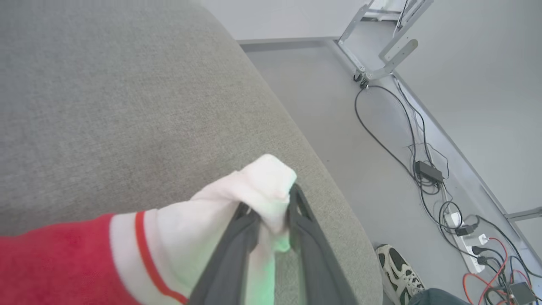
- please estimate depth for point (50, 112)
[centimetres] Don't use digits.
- Seventeen centimetres
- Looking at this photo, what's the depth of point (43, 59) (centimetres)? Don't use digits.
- Twenty centimetres
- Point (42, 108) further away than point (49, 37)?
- No
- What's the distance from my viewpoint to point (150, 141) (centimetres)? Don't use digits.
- Nineteen centimetres
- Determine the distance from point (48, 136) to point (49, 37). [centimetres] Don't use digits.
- Thirteen centimetres
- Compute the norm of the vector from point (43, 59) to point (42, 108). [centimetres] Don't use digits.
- Seven centimetres
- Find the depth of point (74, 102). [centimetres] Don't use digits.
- Eighteen centimetres
